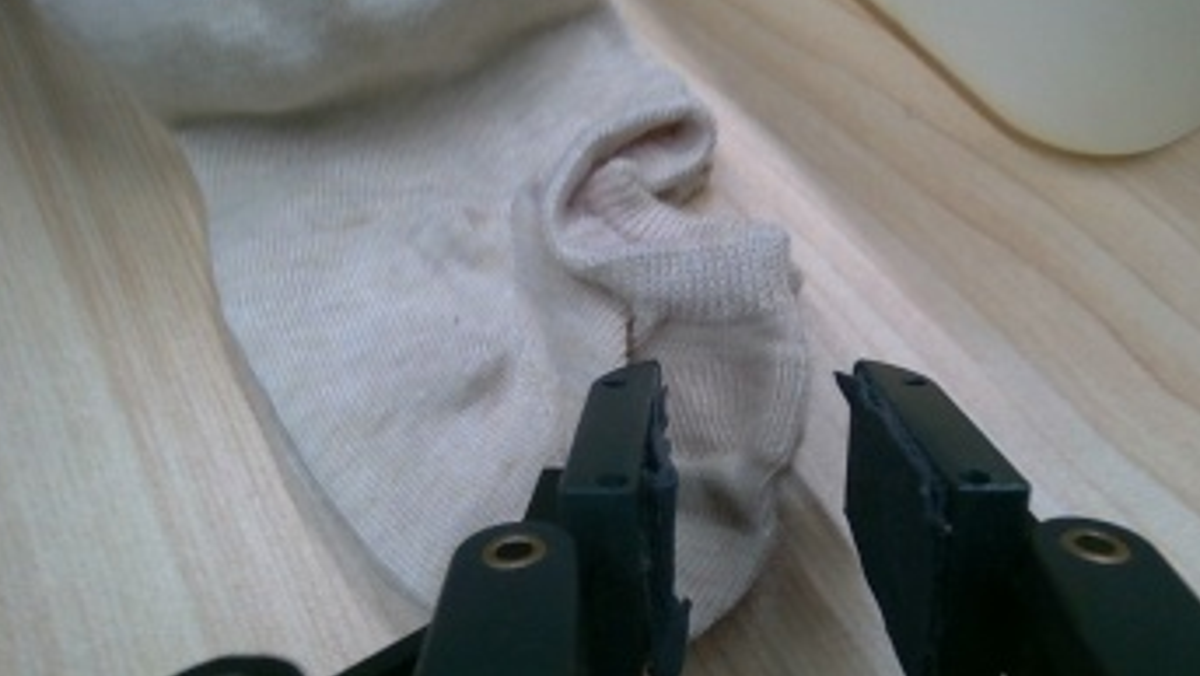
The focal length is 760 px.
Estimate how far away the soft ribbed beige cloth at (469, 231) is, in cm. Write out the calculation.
True size ≈ 8.1 cm
Edge pixels: (246, 355), (696, 106)
Apparent size = √((696 − 246)² + (355 − 106)²) = 514 px
Depth = focal length × true size / apparent size = 760 × 8.1 / 514 = 12.0 cm
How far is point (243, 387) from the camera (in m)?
0.121
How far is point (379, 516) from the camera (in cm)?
10.0
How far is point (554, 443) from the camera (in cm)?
10.3
